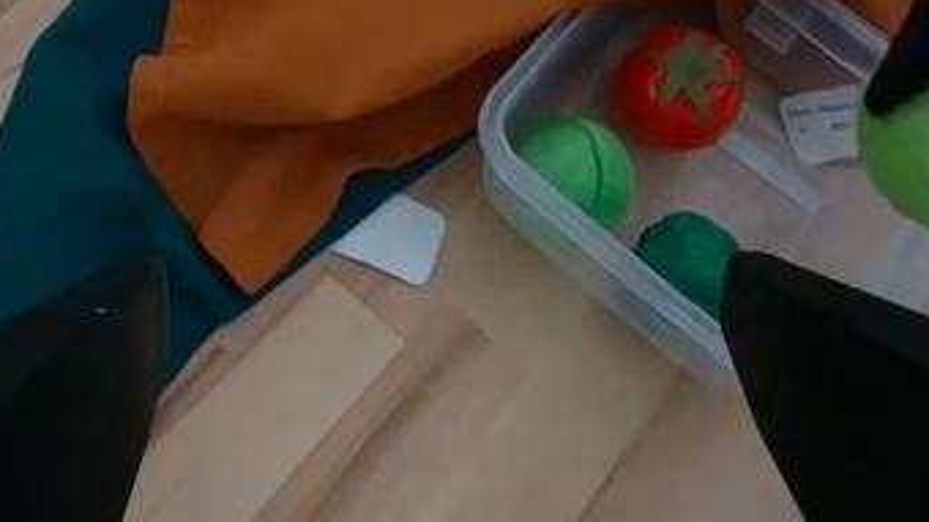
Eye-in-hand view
To get the orange cloth at pixel [392, 31] over to the red tomato at pixel [684, 83], would it have to go right or left in the image?
Answer:
right
For the small white card, the stationary target, which direction must the red tomato at pixel [684, 83] be moved horizontally in the image?
Answer:
left
In this photo, which way must the red tomato at pixel [684, 83] travel vertically to reach the small white card: up or down?
Answer:
down
To land on the orange cloth at pixel [392, 31], should the small white card move up or down on screen?
Answer:
up
